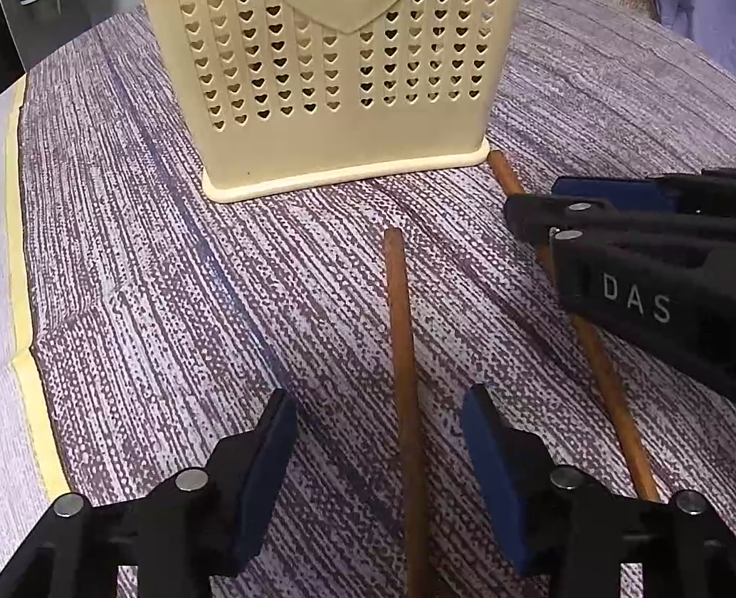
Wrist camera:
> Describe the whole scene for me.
A cream basket with rows of heart-shaped holes stands on a streaked purple-grey cloth, with thin brown sticks lying in front of it and off to its right. Black gripper fingers with blue pads reach in from the bottom, and another black mechanical part marked with the letters DAS comes in from the right.
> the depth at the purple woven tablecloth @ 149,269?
15.9 cm from the camera.
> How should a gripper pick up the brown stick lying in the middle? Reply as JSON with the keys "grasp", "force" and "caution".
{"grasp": "close the fingers across the stick's thin sides, near the middle of its length", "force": "gentle but firm", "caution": "avoid pinching the cloth underneath"}
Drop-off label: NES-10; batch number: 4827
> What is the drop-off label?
NES-10
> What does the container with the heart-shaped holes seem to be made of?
It seems to be made of plastic.
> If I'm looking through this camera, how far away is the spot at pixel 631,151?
I'd estimate 20.2 cm.
